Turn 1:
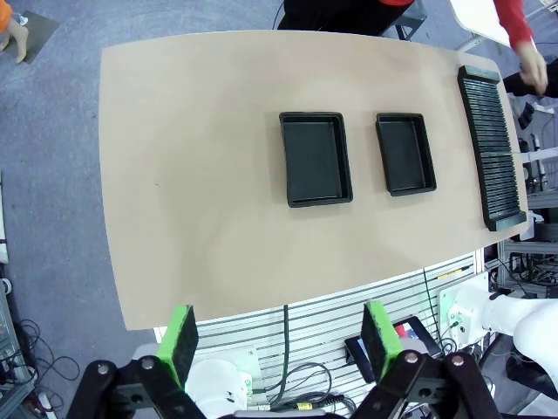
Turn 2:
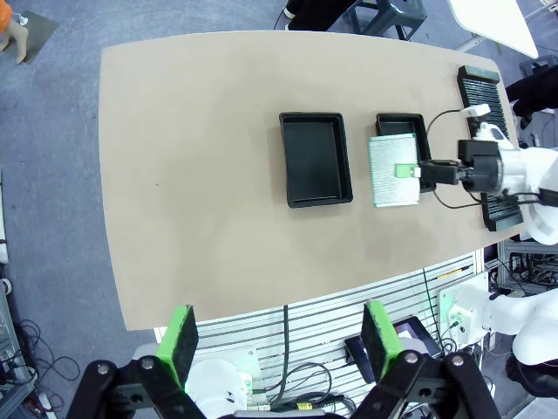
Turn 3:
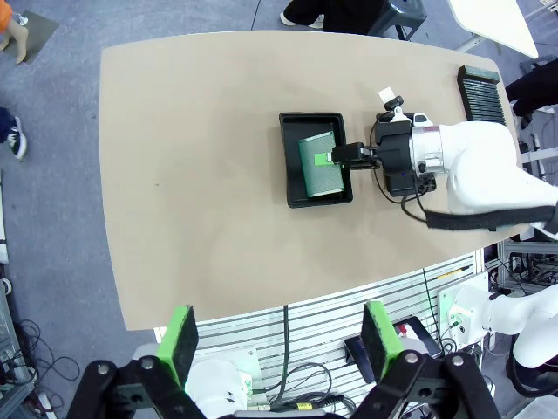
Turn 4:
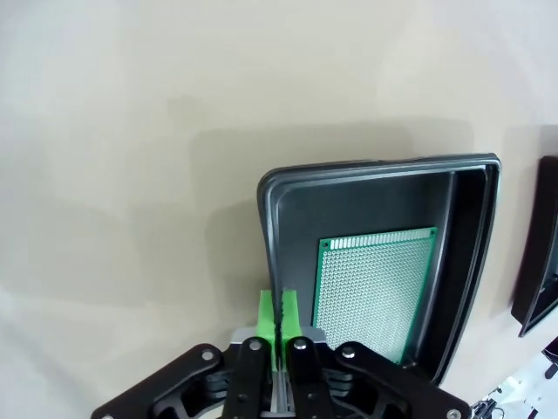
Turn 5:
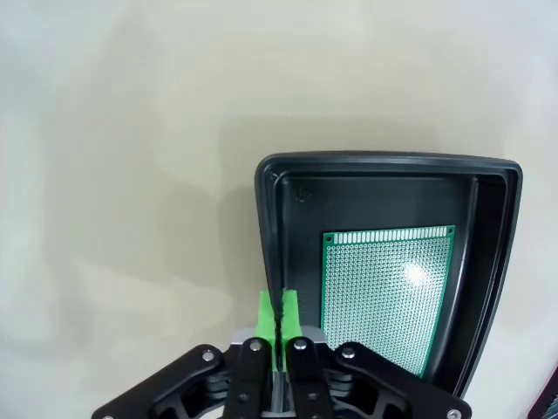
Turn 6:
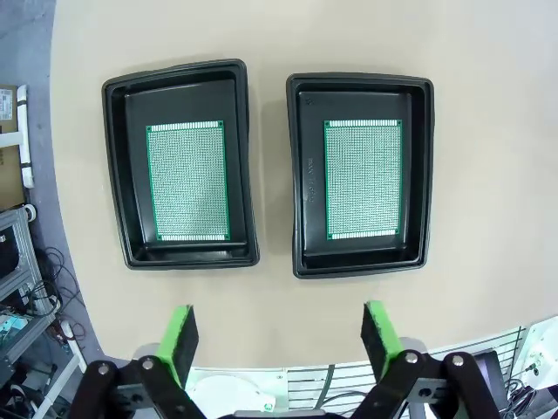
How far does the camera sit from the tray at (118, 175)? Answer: 10.6 inches
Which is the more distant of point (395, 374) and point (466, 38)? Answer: Point (466, 38)
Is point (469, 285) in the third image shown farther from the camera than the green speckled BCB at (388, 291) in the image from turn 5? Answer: Yes
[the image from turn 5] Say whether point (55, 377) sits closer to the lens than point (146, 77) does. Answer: No
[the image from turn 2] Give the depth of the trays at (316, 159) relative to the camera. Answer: 25.4 inches
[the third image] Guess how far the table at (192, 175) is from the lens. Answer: 23.1 inches
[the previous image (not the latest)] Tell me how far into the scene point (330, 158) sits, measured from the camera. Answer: 4.7 inches
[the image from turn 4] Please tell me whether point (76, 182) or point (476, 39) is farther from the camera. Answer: Point (476, 39)
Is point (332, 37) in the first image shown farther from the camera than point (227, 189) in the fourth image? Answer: Yes
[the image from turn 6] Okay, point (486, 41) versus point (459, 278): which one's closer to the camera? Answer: Point (486, 41)
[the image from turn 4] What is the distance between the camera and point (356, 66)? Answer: 5.5 inches
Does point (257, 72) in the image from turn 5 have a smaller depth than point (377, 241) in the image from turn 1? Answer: Yes
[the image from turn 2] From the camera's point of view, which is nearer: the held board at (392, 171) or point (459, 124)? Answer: The held board at (392, 171)
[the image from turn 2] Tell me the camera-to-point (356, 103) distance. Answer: 26.5 inches
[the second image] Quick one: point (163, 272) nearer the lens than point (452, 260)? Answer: Yes
